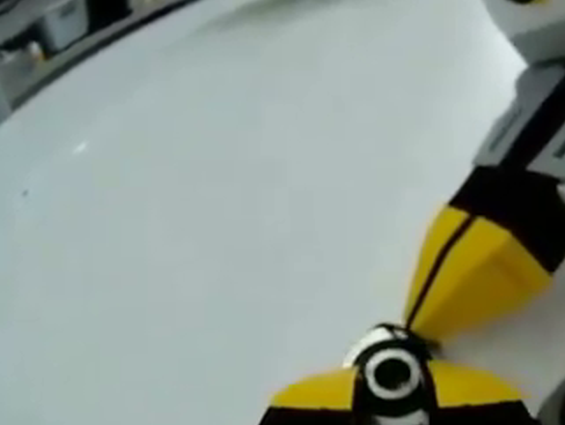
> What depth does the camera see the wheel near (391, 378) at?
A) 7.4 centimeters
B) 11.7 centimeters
B
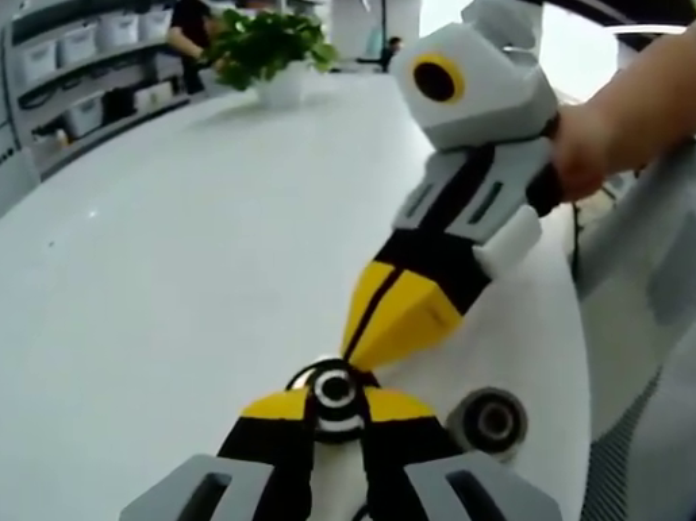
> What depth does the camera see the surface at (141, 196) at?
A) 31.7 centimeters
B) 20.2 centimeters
A
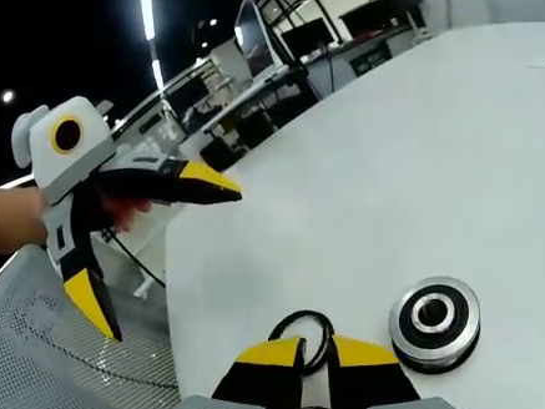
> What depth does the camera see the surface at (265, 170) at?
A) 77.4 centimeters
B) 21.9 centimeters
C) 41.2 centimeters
C
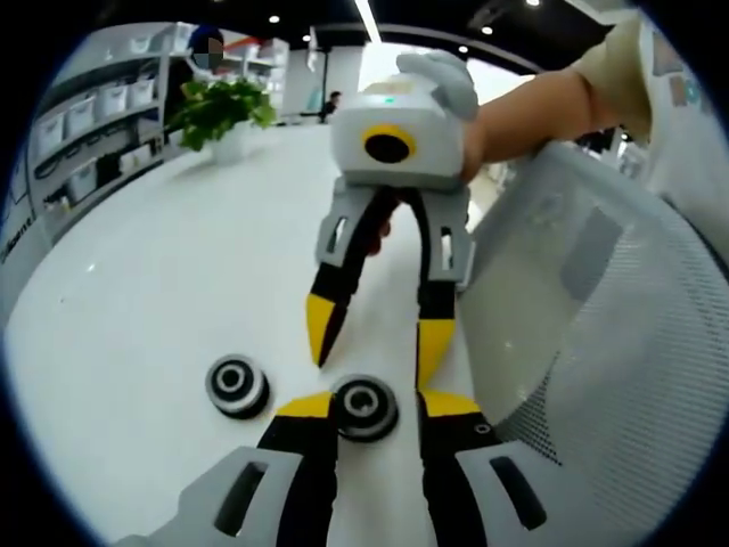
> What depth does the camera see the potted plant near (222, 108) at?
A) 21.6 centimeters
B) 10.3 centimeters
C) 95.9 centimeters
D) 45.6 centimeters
D
